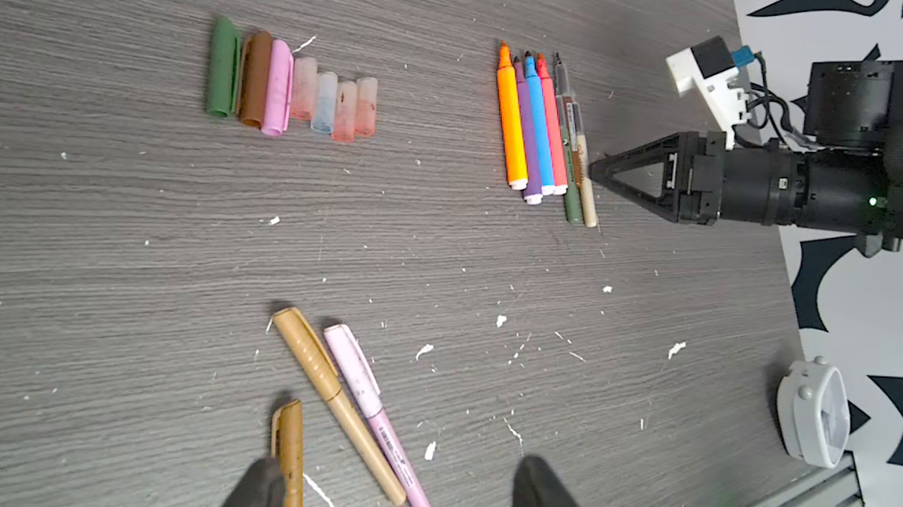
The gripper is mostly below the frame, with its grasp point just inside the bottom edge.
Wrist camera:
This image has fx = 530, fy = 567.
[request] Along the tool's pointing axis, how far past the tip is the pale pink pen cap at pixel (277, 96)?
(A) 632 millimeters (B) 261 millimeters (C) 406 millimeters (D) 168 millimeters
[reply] (B) 261 millimeters
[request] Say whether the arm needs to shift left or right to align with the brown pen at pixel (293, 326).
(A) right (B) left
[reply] (B) left
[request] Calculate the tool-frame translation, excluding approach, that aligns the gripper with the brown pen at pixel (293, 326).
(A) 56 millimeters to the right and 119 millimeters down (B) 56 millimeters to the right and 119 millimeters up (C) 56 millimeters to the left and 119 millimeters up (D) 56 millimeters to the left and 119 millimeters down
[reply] (D) 56 millimeters to the left and 119 millimeters down
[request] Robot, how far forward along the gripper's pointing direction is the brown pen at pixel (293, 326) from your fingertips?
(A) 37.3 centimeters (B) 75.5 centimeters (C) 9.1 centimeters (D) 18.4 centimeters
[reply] (D) 18.4 centimeters
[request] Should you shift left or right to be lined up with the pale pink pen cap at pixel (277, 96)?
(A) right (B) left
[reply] (B) left
